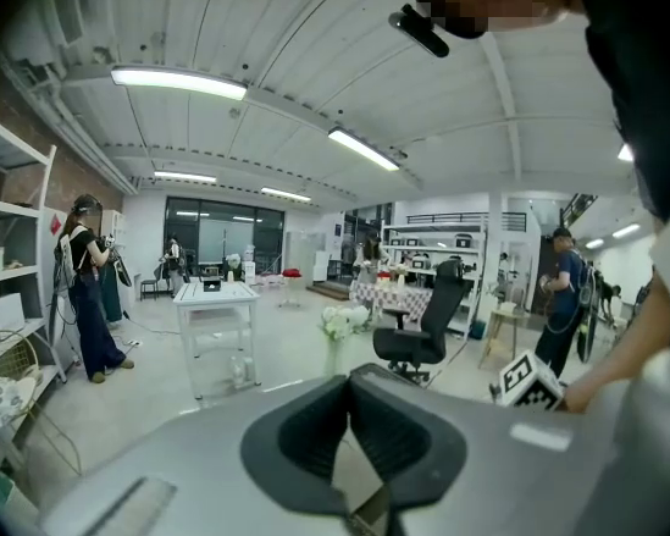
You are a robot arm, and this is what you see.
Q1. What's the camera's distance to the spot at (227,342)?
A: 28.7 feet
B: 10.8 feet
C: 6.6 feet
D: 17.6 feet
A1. C

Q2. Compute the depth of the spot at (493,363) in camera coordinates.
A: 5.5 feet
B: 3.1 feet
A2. A

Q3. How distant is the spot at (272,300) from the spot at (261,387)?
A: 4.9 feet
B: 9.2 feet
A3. B

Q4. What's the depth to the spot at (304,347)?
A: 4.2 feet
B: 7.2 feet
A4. B

